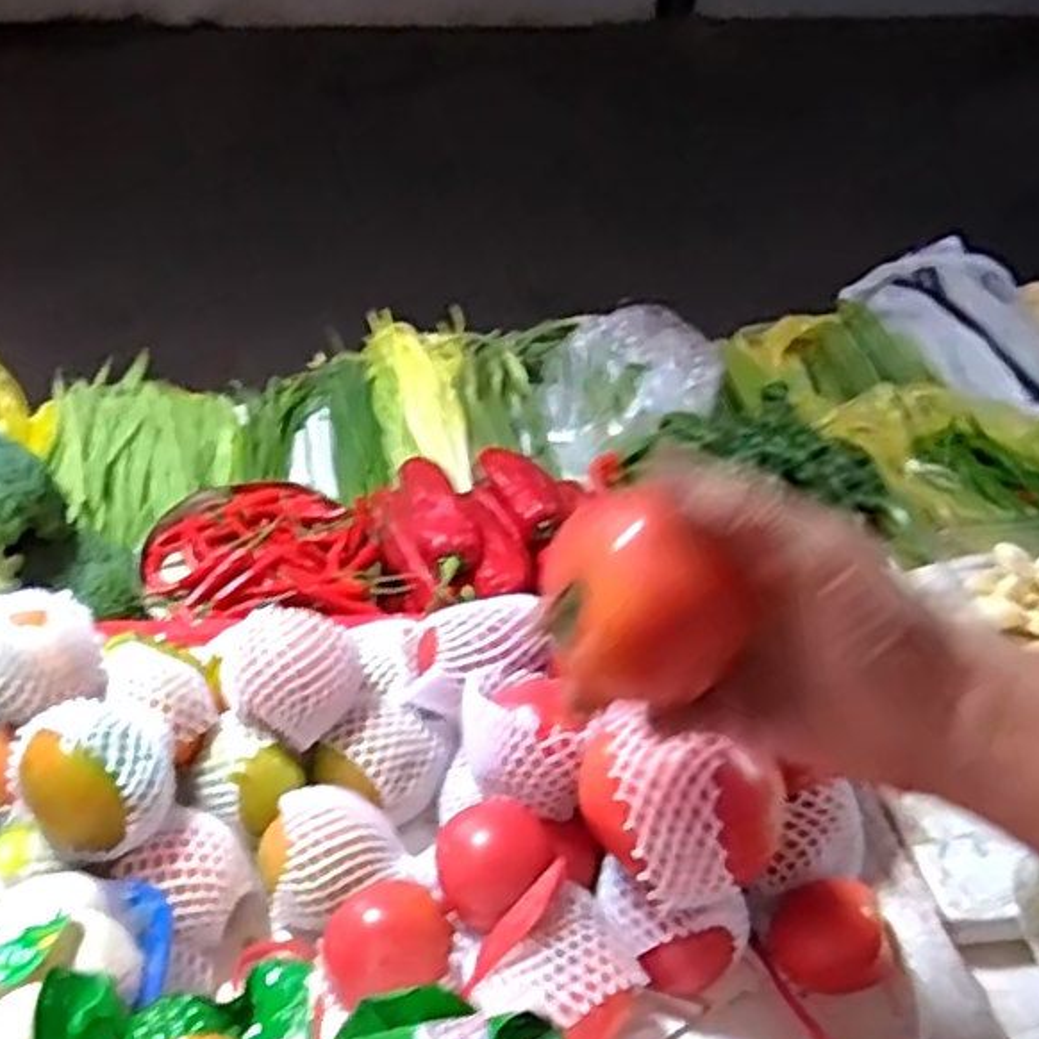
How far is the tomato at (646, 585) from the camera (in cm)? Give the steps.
Opposite edges: (649, 484), (649, 707)
Real size ≈ 7.6 cm
Apparent size = 707 − 484 = 223 px
Focal length ≈ 1020 px
Distance = focal length × real size / apparent size = 1020 × 7.6 / 223 = 34.8 cm
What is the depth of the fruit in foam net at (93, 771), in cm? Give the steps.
Opposite edges: (10, 781), (176, 781)
Real size ≈ 8.5 cm
Apparent size = 176 − 10 = 166 px
Distance = focal length × real size / apparent size = 1020 × 8.5 / 166 = 52.2 cm
